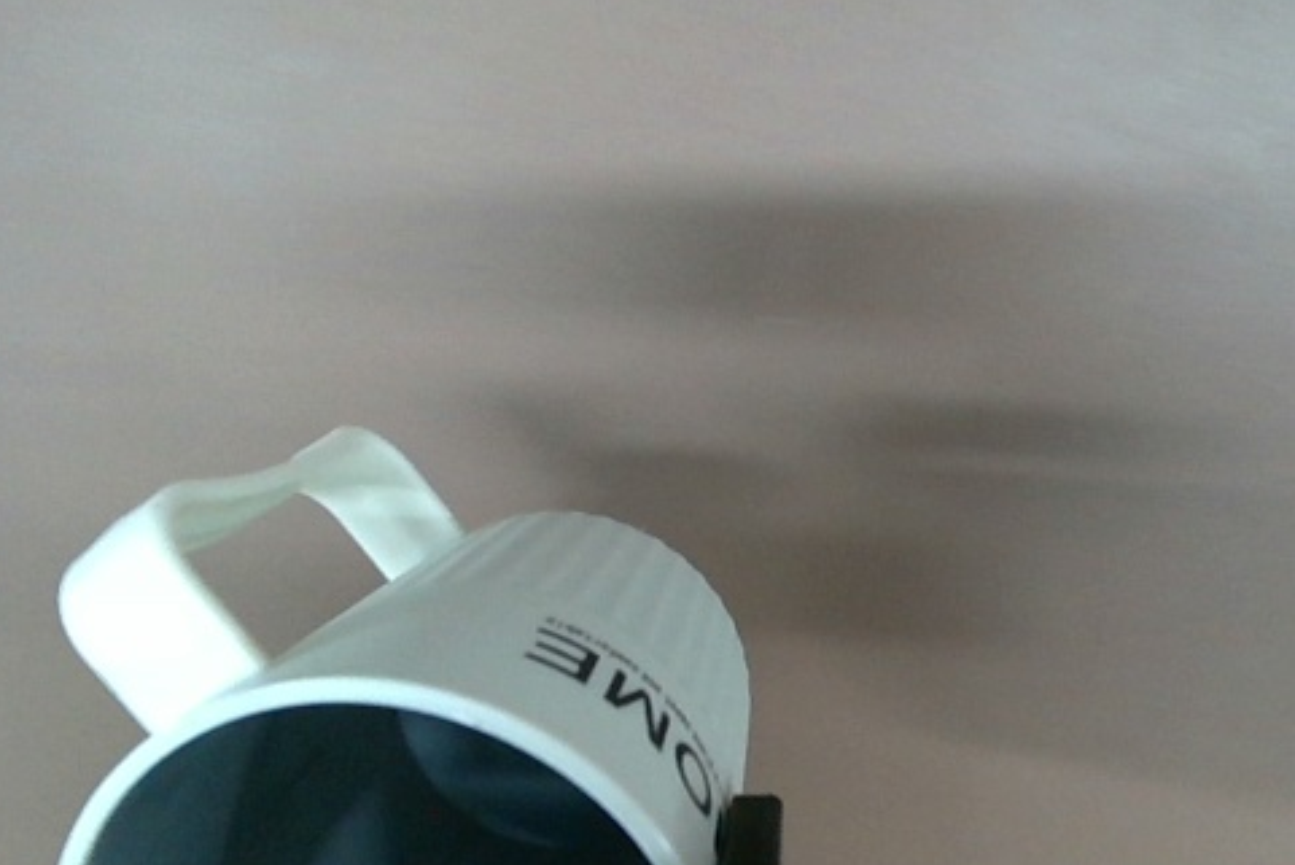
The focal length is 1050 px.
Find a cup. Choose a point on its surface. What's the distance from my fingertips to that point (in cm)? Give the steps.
Where the fingertips would meet: pixel (721, 847), depth ~ 16.4 cm
Cup: pixel (319, 807), depth ~ 17.8 cm
Ahead = object depth - fingertip depth = 17.8 - 16.4 = 1.4 cm
Right of the fingertips ~ -7.0 cm
Down from the fingertips ~ -0.1 cm
Total distance = sqrt(ahead**2 + right**2 + down**2) = sqrt(1.4**2 + (-7.0)**2 + (-0.1)**2) = 7.1 cm
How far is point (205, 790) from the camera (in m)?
0.150
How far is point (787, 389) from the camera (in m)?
0.275
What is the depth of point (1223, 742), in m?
0.274
